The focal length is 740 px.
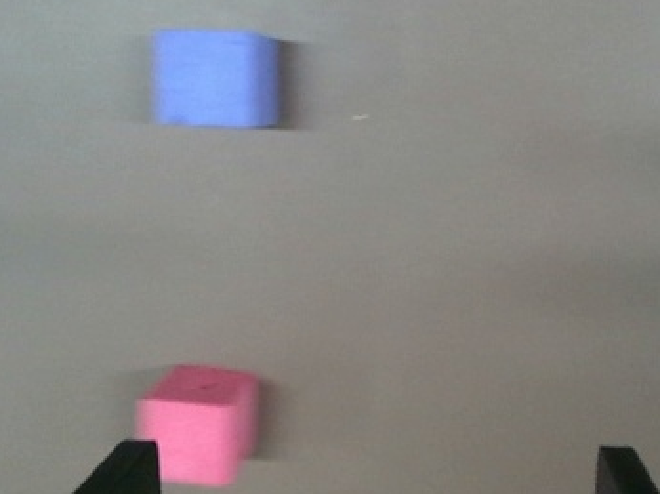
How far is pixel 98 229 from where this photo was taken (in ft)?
1.835

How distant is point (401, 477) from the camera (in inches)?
22.28

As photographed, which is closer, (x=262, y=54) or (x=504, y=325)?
(x=262, y=54)

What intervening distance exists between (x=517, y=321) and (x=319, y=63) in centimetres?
22.9

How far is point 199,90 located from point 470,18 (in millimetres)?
183

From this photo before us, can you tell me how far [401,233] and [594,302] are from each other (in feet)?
0.480

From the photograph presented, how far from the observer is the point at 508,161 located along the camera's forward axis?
49.9 centimetres

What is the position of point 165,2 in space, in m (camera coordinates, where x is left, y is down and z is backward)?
(0.111, -0.167, -0.513)

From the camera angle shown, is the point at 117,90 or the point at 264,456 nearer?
the point at 117,90

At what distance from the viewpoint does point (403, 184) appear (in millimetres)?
515

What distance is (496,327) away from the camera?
527 mm

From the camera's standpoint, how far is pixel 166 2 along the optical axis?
20.20 inches

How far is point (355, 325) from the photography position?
54.4 cm

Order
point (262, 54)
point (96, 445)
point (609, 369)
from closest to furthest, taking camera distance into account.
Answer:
point (262, 54)
point (609, 369)
point (96, 445)

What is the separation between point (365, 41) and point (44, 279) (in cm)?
29.4

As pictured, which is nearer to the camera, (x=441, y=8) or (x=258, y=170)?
(x=441, y=8)

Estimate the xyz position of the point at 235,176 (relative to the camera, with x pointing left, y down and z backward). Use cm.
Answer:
(6.5, -5.0, -53.4)

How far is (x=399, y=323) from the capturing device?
538 mm

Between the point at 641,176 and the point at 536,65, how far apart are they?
10.6 centimetres

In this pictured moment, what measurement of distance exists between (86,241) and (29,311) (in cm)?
7.3

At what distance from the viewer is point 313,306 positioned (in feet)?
1.791

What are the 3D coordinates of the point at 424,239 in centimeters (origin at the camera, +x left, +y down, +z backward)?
(-6.8, -0.6, -52.1)

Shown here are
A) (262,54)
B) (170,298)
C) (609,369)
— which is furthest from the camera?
(170,298)
